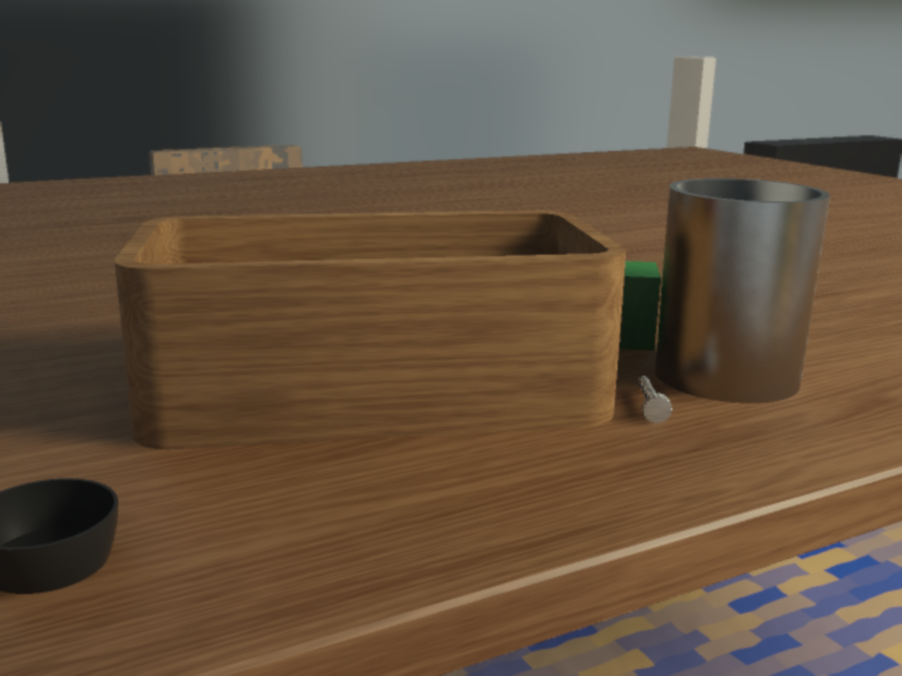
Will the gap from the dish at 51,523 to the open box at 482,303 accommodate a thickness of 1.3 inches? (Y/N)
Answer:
Y
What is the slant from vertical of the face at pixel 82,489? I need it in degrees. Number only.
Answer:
7
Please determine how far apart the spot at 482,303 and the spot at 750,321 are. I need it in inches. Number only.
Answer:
5.8
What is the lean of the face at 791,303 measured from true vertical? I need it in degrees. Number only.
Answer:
1
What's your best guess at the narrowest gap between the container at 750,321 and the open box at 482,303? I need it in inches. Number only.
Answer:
1.6
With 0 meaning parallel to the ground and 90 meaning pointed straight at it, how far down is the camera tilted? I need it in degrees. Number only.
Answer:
18
